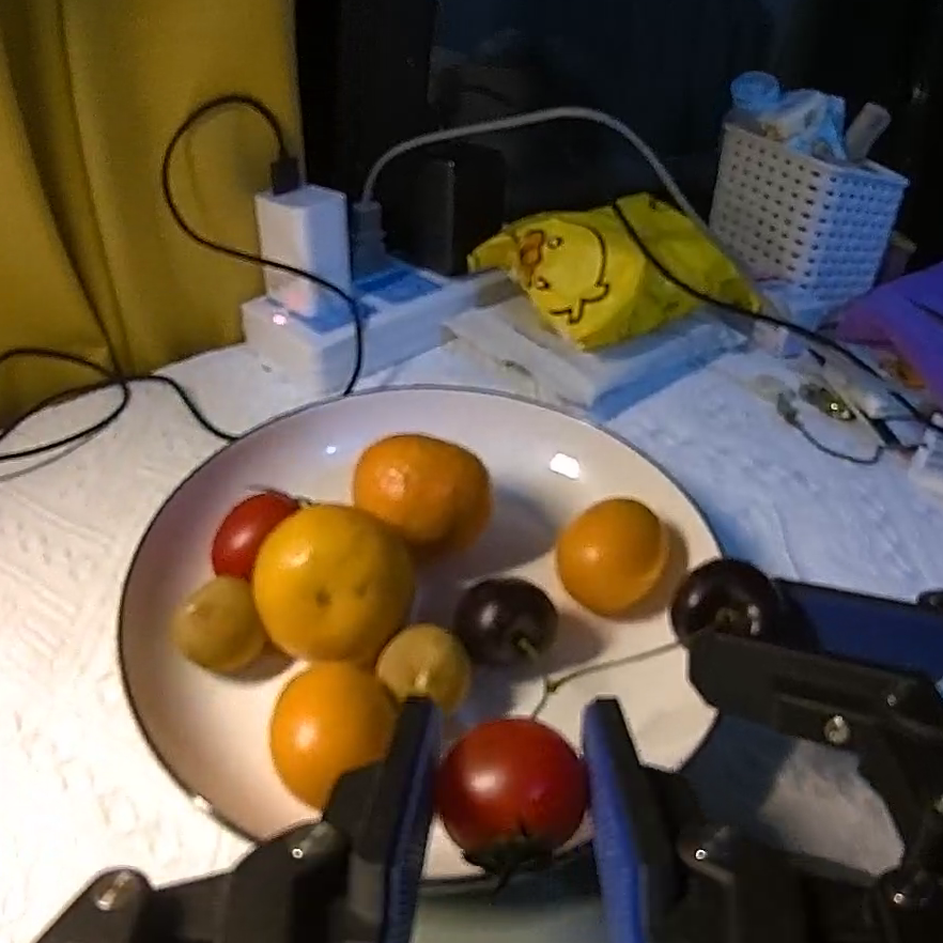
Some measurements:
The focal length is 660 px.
If the robot picked up the white basket at [806, 207], it would carry it to the dark cherry by moving it to the left in the frame.
Against the yellow duck bag at [606, 277], in depth from the camera, the dark cherry is closer.
For it to be horizontally centred in the picture, the small red tomato at [247, 532] would have to travel to the right.
Horizontal move in the image needed to bring the yellow duck bag at [606, 277] to the white basket at [806, 207]: right.
